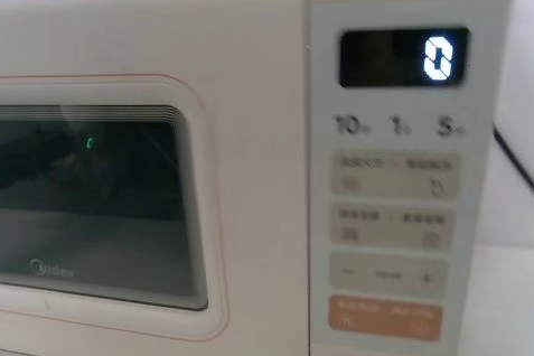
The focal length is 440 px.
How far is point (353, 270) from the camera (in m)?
0.228
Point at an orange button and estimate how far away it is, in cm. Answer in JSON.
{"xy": [384, 319], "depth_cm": 23.7}
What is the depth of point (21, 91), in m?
0.234
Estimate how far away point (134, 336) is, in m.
0.303
